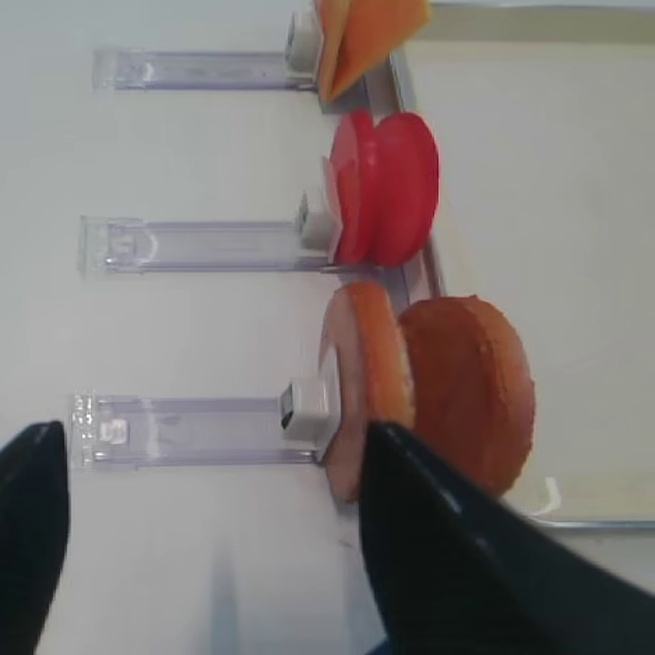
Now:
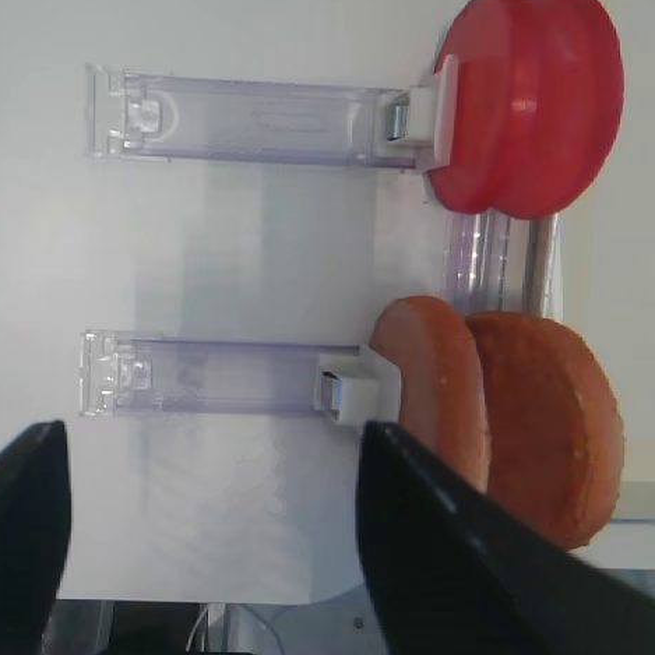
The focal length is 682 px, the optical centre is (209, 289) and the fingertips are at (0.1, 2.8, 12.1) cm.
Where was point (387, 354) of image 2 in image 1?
[326, 343]
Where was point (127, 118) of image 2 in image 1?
[110, 247]
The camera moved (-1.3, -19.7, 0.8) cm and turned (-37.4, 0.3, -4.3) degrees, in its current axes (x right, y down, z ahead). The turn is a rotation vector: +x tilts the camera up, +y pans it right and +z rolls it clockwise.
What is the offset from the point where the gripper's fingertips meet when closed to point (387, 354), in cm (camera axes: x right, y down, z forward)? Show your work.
Match in image 1: (326, 343)
Lens distortion: small
With the camera's turn undone = (326, 343) rotated by (37.4, -0.3, 4.3) degrees = (357, -140)
Disparity in y = -140 - 354 = -494 px
Pixels from centre = -140 - 289 = -429 px
Depth = (focal length * move down - pixels from centre * move ahead) / disparity = (682 * (-19.7) - (-429) * 0.8) / (-494) = (-13435.4 - (-343.2)) / (-494) = -13092.2 / (-494) = 26.5 cm
Right of the camera = (x - centre x) * depth / focal length = (387 - 209) * 26.5 / 682 = 6.9 cm
Down from the camera = (y - centre y) * depth / focal length = (354 - 289) * 26.5 / 682 = 2.5 cm
From the fingertips = (right, down, depth) - fingertips = (6.9, 2.5, 26.5) - (0.1, 2.8, 12.1) = (6.8, -0.3, 14.4) cm
Would the fingertips close on that exact spot? no
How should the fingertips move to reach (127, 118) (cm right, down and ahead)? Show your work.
Match in image 1: (110, 247)
Lens distortion: small
With the camera's turn undone = (110, 247) rotated by (37.4, -0.3, 4.3) degrees = (99, -314)
Disparity in y = -314 - 118 = -432 px
Pixels from centre = -314 - 289 = -603 px
Depth = (focal length * move down - pixels from centre * move ahead) / disparity = (682 * (-19.7) - (-603) * 0.8) / (-432) = (-13435.4 - (-482.4)) / (-432) = -12953 / (-432) = 30.0 cm
Right of the camera = (x - centre x) * depth / focal length = (127 - 209) * 30.0 / 682 = -3.6 cm
Down from the camera = (y - centre y) * depth / focal length = (118 - 289) * 30.0 / 682 = -7.5 cm
From the fingertips = (right, down, depth) - fingertips = (-3.6, -7.5, 30.0) - (0.1, 2.8, 12.1) = (-3.7, -10.3, 17.9) cm
Would the fingertips close on that exact spot? no
